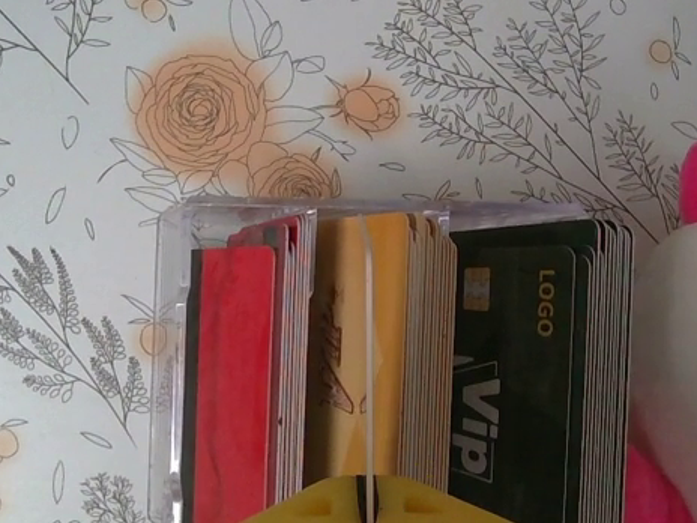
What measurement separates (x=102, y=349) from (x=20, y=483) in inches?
2.04

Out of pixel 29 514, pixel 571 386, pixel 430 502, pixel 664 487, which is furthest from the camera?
pixel 29 514

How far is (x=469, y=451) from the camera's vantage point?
0.145 meters

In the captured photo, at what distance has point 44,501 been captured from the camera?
7.55 inches

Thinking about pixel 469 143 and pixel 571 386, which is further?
pixel 469 143

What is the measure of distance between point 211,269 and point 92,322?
2.22 inches

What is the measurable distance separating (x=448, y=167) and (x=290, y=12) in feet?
0.247

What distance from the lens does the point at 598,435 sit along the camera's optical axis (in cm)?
12.4

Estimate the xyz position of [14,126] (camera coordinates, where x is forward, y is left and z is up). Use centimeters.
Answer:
(19.6, 11.1, 4.4)

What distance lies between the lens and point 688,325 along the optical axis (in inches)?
5.62

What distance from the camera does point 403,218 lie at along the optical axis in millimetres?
140

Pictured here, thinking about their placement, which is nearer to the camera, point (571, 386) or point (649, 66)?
point (571, 386)

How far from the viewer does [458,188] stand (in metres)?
0.204

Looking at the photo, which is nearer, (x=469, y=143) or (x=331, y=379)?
(x=331, y=379)

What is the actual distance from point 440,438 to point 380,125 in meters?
0.111

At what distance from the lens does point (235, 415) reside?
151 millimetres

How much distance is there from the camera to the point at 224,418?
153 mm

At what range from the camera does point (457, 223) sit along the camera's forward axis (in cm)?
15.5

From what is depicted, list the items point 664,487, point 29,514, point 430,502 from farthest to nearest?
point 29,514
point 664,487
point 430,502

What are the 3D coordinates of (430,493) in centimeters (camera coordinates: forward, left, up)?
(8.3, -1.2, -3.3)

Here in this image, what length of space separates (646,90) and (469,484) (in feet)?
0.506

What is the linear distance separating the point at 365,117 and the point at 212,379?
0.102 meters

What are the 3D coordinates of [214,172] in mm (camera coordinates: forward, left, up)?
(199, 45, 30)
